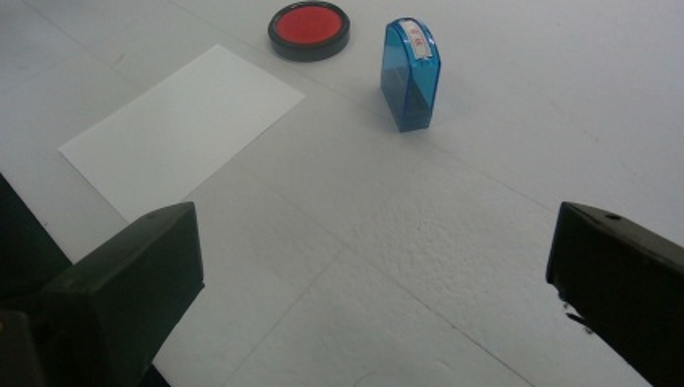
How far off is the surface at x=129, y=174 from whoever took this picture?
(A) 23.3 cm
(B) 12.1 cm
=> A
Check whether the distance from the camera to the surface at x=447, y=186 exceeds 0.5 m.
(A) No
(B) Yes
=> A
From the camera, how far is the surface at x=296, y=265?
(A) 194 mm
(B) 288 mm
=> A
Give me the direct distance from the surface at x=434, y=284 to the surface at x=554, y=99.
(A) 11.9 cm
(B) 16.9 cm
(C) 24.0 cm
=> B
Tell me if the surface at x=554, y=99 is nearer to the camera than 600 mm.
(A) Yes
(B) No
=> A
